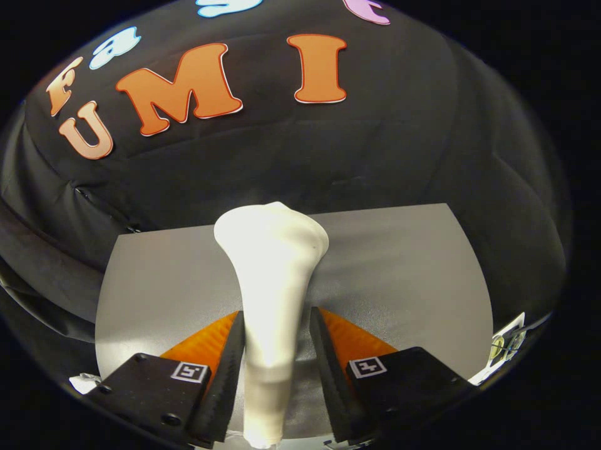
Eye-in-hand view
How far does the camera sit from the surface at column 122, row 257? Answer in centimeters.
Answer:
23.4 cm
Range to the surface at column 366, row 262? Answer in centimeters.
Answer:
23.9 cm
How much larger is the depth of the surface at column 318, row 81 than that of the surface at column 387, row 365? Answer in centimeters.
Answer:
46.2 cm
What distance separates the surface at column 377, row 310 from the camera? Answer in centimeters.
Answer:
20.1 cm
